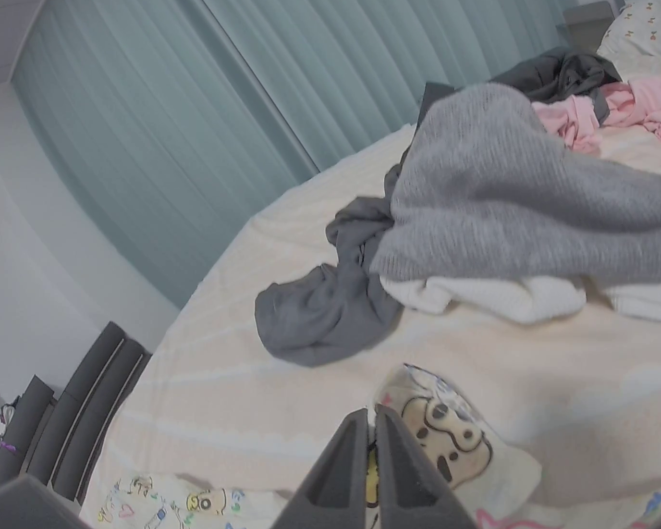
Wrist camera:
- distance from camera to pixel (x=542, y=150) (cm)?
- Roughly 9.4 cm from the viewpoint.
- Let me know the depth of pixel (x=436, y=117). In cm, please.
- Its depth is about 16.8 cm.
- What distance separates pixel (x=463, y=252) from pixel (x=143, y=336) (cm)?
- I get 226.7 cm.
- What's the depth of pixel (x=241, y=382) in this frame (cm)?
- The depth is 24.2 cm.
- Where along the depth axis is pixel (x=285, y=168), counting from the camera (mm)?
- 1287 mm or so.
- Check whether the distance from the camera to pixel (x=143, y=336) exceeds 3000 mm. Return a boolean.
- False
